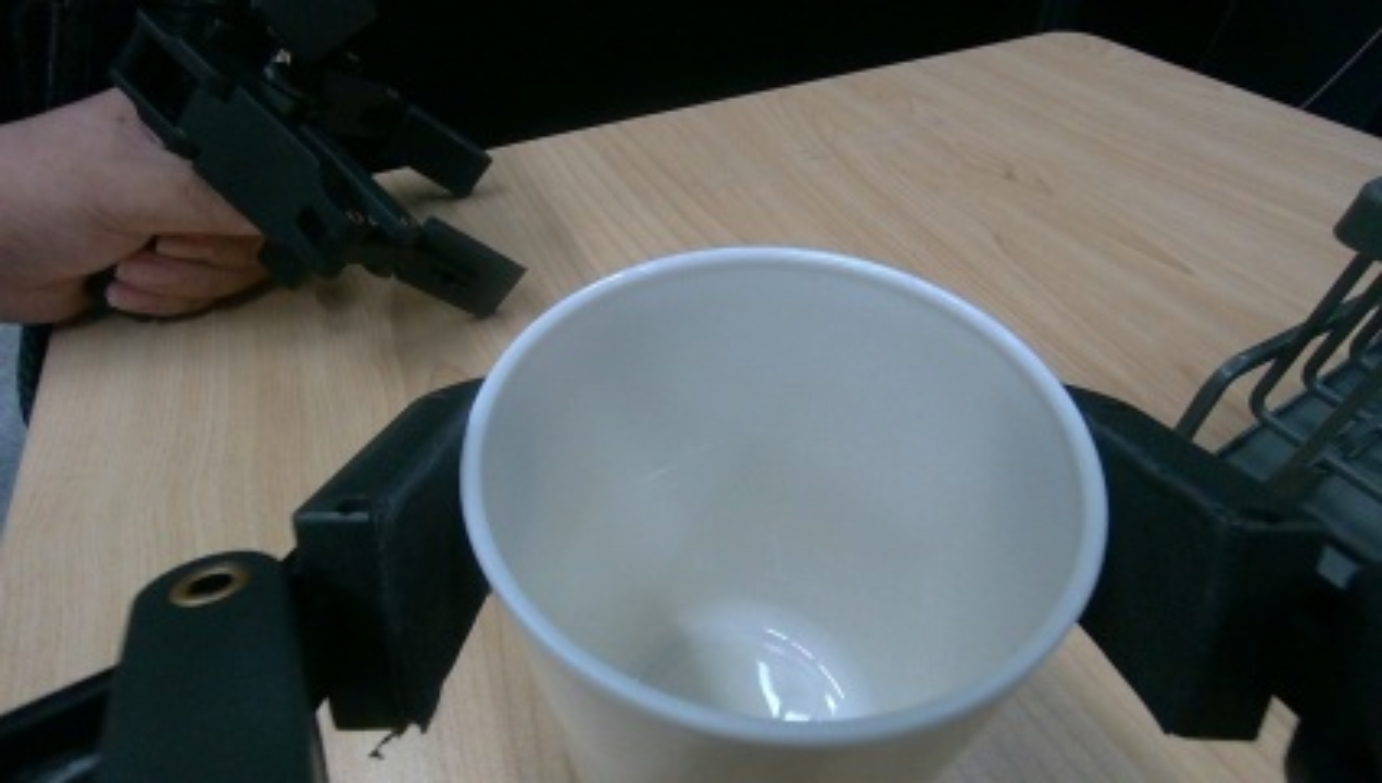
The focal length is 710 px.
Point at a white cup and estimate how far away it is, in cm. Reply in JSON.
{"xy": [783, 481], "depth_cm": 13.2}
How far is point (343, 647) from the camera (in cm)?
6.7
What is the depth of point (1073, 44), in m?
0.476
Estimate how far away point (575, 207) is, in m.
0.326
